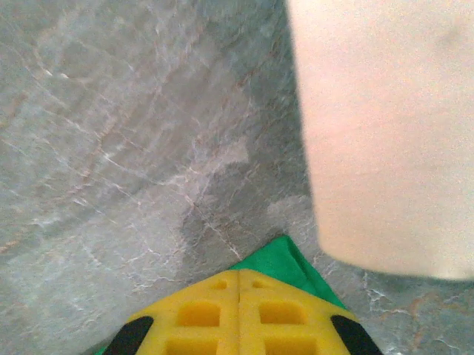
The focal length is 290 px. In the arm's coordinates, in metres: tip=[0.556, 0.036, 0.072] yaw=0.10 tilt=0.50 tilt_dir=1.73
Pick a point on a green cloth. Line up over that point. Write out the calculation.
Green cloth: pixel (280, 260)
Where the gripper would land: (244, 251)
Offset right in the picture ≈ 0.018 m
Offset up in the picture ≈ -0.004 m
Picture right, in the arm's axes = (cos(yaw), sin(yaw)) = (cos(0.10), sin(0.10)) = (0.995, 0.100)
Picture up, in the arm's axes = (-sin(yaw), cos(yaw)) = (-0.100, 0.995)
Move = offset right · picture right + offset up · picture up = 0.018 · (0.995, 0.100) + (-0.004) · (-0.100, 0.995) = (0.018, -0.002) m
Goal = tip + move = (0.556, 0.036) + (0.018, -0.002) = (0.574, 0.034) m
Length of the move = √(0.018² + (-0.002)²) = 0.018 m
Already lined up (within 0.02 m)? 0.018 < 0.02, so yes
